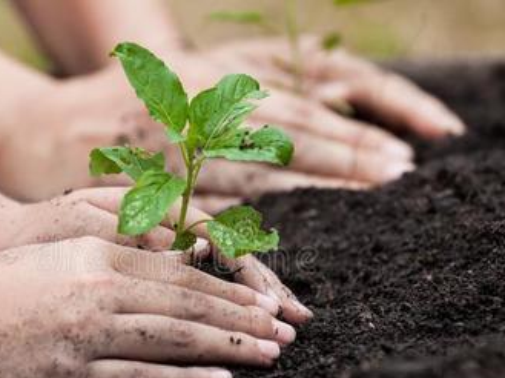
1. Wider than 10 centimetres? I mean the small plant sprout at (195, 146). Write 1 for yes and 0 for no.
0
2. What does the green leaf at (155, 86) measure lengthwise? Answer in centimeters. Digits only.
4.4
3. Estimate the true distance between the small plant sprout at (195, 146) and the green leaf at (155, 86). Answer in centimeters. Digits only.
2.9
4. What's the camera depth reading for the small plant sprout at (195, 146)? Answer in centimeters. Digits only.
55.7
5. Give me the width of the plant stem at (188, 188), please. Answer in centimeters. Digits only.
0.3
